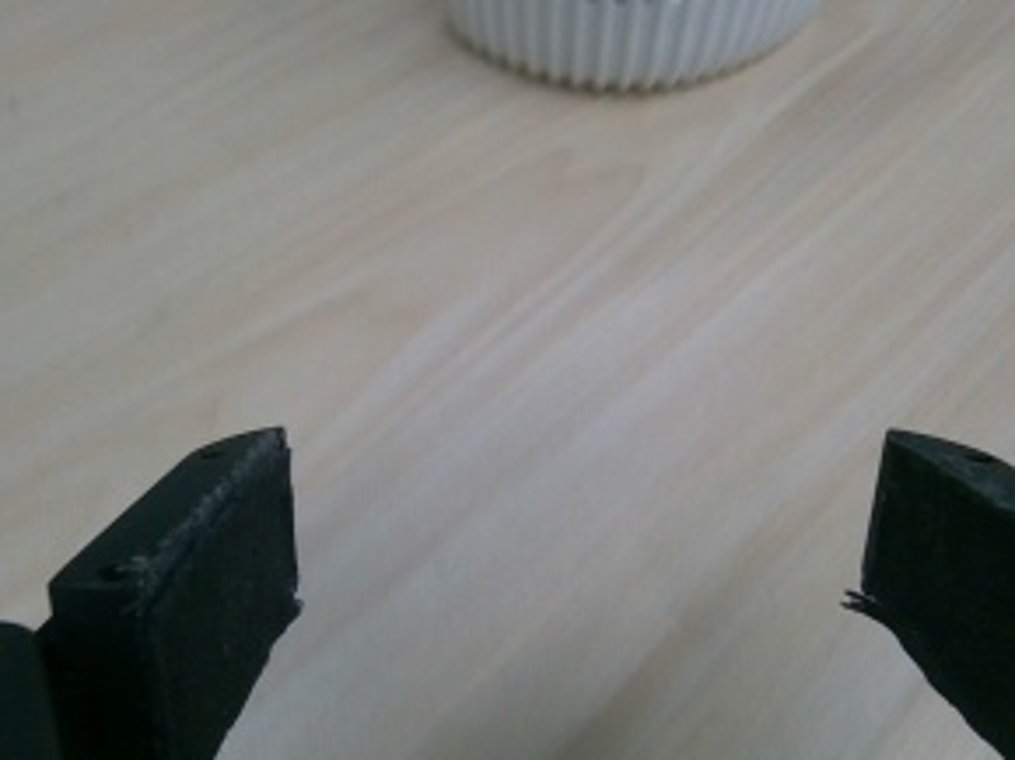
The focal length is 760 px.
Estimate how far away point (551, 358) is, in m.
0.184
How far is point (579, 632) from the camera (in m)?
0.149
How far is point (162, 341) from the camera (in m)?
0.187
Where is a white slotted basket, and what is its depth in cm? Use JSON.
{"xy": [610, 43], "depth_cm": 22.0}
